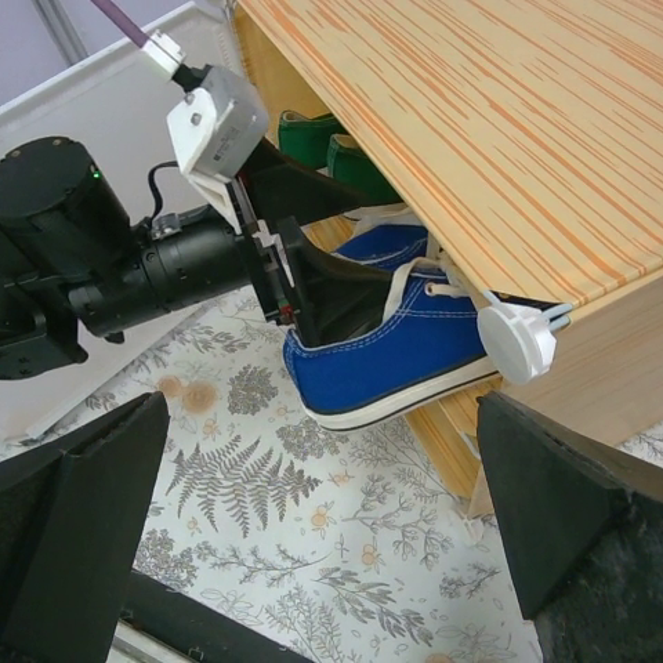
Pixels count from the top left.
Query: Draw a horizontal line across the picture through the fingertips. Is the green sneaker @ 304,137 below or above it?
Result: above
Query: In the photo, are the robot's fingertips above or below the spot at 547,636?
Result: above
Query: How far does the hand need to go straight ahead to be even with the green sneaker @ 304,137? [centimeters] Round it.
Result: 36 centimeters
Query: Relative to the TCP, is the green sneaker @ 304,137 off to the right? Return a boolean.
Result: false
